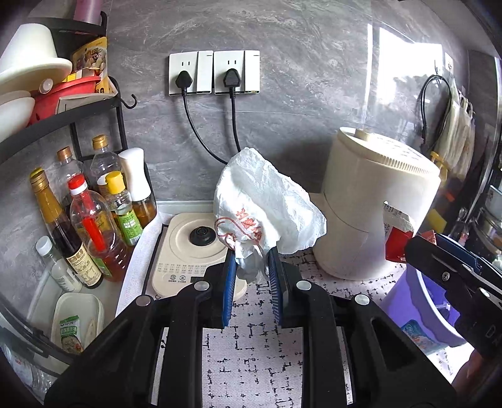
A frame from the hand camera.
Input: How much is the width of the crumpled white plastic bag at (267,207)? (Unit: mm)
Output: My estimate is 54 millimetres.
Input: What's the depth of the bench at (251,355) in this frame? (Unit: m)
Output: 0.221 metres.
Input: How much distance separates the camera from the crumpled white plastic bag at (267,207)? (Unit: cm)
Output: 10.6 centimetres, roughly.
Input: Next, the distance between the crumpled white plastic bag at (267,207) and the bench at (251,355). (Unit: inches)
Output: Roughly 10.0 inches in a straight line.
